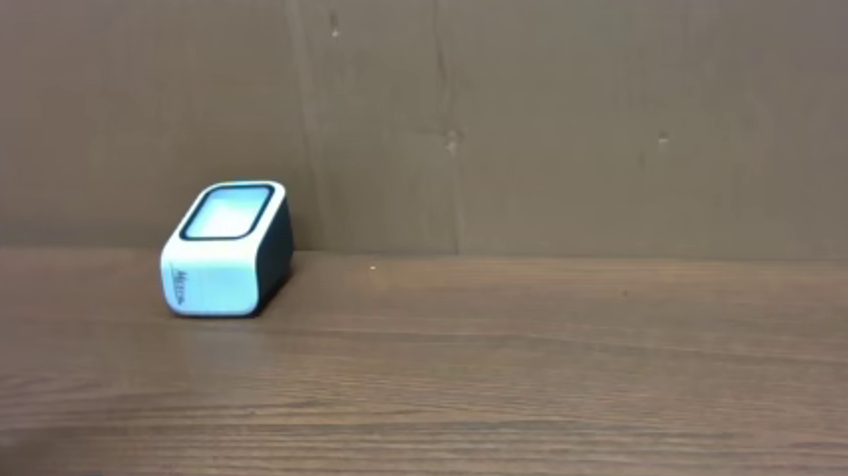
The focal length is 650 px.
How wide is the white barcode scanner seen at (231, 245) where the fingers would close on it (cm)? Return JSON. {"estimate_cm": 11.1}
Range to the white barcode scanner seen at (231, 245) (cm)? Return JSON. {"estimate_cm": 55.2}
